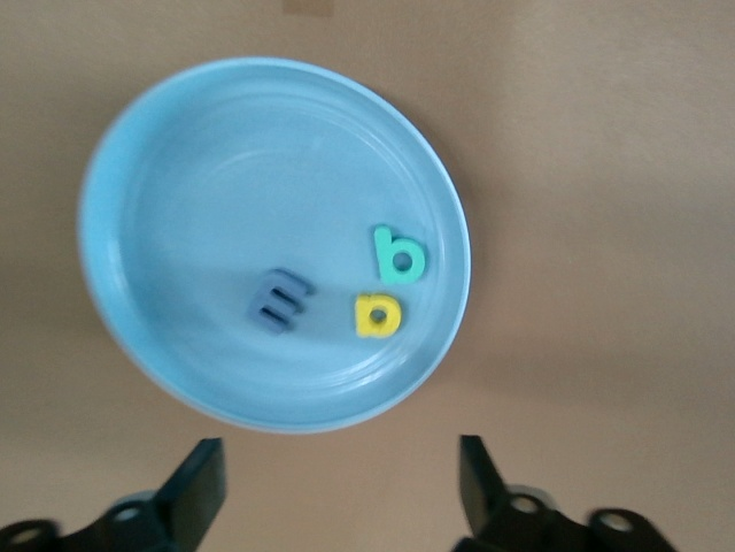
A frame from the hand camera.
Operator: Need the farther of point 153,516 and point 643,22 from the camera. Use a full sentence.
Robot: Depth comparison of point 153,516 and point 643,22: the farther is point 643,22.
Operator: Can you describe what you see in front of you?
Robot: A round, light blue plate sits on a plain tan surface, with a few small colourful letter shapes lying on it. One is teal, one is yellow and one is a muted blue. The dark tips of my gripper show at the bottom of the view.
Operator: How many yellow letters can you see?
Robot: I can see one yellow letter.
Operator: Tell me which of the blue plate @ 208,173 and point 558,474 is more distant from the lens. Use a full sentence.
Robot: Of the blue plate @ 208,173 and point 558,474, the camera is farther from point 558,474.
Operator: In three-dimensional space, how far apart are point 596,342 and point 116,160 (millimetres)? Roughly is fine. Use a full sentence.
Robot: A straight line from point 596,342 to point 116,160 would be 276 millimeters long.
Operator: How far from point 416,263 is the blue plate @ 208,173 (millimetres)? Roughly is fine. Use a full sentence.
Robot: The vector from the blue plate @ 208,173 to point 416,263 has a length of 118 millimeters.
